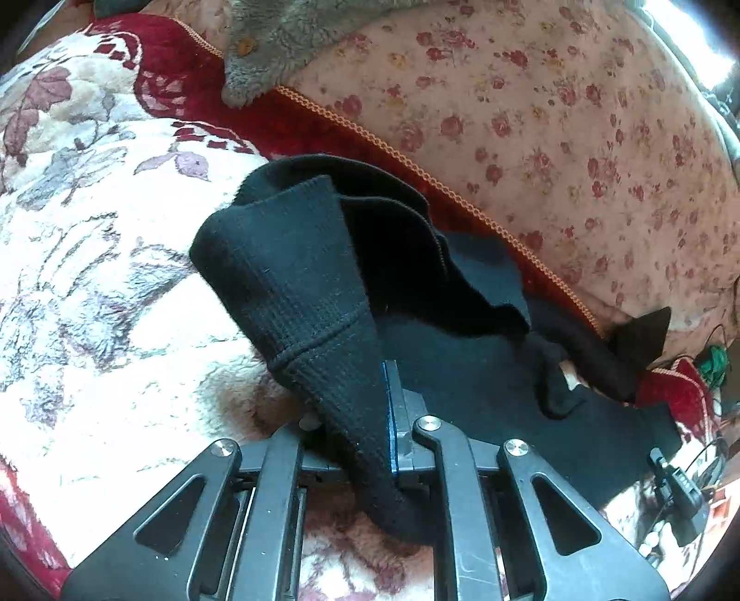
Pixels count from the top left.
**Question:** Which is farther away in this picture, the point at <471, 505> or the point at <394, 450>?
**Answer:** point at <394, 450>

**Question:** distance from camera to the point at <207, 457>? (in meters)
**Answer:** 0.061

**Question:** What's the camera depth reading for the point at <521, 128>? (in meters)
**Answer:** 0.241

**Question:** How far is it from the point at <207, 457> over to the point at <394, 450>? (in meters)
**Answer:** 0.053

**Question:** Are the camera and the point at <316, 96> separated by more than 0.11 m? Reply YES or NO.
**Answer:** YES.

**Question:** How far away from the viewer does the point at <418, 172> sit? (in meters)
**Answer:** 0.277

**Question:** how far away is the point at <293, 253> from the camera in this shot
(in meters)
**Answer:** 0.069

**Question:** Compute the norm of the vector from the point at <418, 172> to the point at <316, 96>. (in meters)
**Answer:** 0.148

